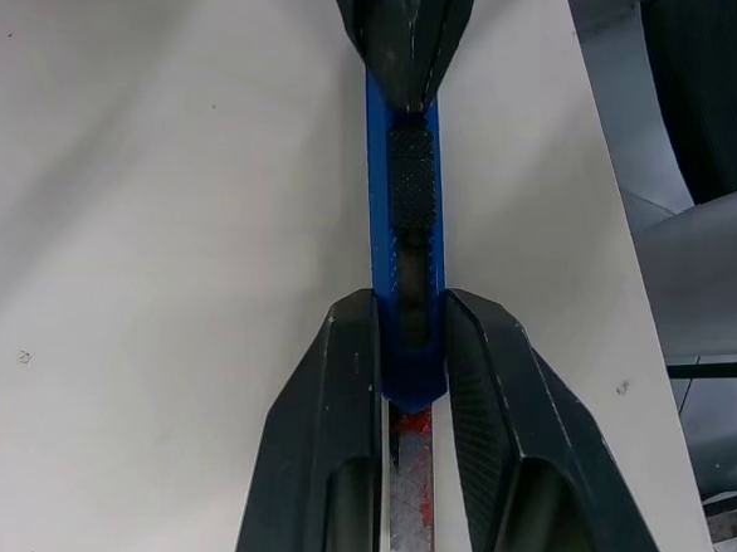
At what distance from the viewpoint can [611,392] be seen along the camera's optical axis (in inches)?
4.38

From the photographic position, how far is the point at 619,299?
0.114 meters

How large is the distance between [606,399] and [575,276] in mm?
29

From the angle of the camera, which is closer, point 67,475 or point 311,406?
point 311,406

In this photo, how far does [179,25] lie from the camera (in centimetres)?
11.5

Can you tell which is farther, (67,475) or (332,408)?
(67,475)

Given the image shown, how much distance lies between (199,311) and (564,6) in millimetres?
119

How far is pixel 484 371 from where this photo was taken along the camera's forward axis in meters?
0.070

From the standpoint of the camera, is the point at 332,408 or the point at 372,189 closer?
the point at 332,408

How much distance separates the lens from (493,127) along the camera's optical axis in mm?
120

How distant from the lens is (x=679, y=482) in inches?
4.29

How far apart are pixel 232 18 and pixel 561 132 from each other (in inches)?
3.26

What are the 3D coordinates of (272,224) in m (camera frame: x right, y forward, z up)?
(-0.020, 0.106, 0.011)

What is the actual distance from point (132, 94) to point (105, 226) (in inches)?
1.23

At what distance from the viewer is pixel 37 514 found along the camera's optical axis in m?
0.100

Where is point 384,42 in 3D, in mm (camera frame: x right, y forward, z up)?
(3, 92, 44)

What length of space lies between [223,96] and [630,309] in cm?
10.5

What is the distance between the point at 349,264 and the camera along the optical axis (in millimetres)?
103

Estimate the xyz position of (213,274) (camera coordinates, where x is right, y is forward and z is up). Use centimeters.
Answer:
(-3.3, 10.5, 0.0)

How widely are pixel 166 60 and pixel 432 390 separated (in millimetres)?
94

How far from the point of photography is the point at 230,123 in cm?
11.0
